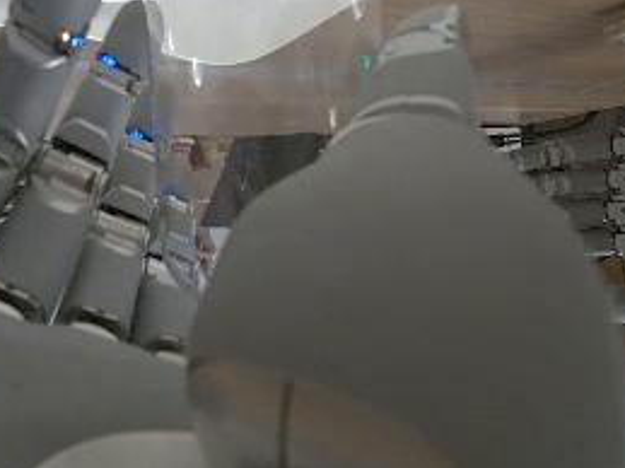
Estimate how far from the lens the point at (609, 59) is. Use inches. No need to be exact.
~18 inches
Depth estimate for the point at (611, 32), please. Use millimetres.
~376 millimetres
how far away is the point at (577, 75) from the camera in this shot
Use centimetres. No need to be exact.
~52 centimetres
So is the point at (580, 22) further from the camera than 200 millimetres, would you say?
yes
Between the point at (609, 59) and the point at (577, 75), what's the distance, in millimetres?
~51 millimetres
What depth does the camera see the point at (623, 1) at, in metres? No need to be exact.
~0.33 metres
